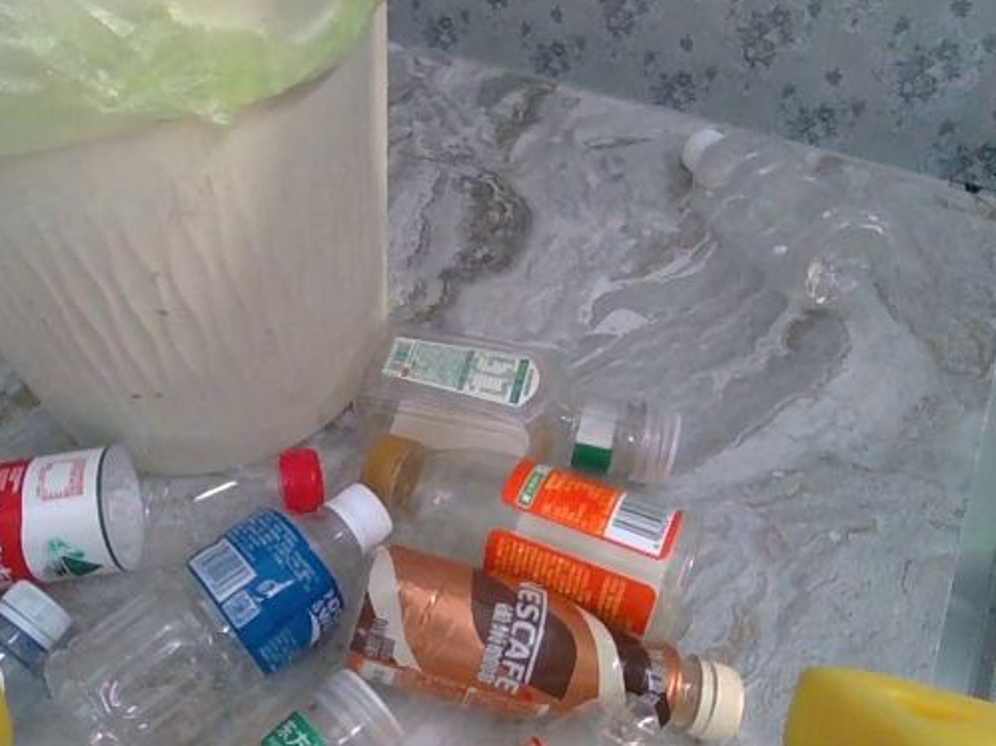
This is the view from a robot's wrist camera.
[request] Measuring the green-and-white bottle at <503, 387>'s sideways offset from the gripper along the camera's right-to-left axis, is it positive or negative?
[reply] negative
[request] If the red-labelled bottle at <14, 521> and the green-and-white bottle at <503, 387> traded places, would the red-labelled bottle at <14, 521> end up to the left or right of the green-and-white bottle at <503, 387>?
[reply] right
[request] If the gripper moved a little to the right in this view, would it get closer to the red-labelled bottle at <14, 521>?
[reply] no
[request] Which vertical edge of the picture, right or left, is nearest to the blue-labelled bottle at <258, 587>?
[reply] left
